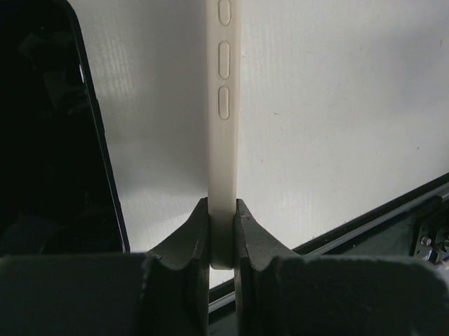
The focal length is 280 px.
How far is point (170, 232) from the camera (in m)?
0.189
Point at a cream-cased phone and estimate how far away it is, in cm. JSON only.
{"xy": [222, 12], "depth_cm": 8.6}
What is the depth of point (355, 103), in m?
0.237
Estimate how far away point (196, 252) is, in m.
0.077
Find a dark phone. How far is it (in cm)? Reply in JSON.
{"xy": [59, 204], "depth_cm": 14.0}
